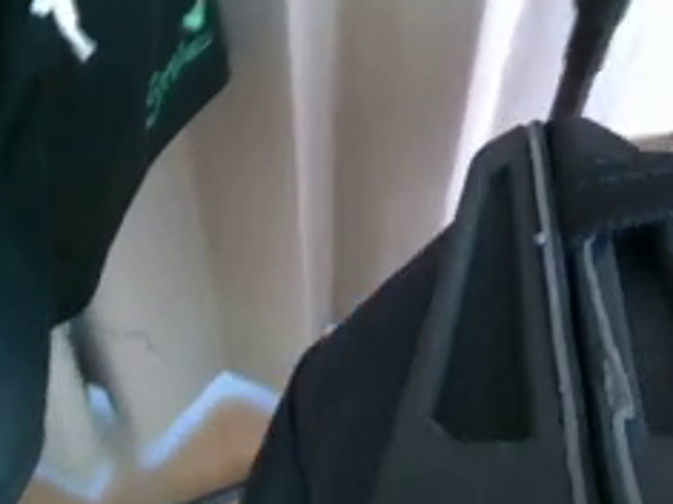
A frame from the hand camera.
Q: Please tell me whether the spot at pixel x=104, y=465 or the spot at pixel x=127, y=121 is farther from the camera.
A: The spot at pixel x=104, y=465, it's more distant.
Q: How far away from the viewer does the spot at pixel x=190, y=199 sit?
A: Close to 981 mm.
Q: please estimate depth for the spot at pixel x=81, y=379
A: Roughly 1125 mm from the viewpoint.
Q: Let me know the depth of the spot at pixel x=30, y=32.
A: About 453 mm.
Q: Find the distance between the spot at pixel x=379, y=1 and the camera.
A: About 829 mm.
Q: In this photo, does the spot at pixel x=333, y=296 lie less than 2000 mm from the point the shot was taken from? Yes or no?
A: Yes.
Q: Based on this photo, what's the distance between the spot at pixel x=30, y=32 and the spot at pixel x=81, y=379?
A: 730 mm or so.
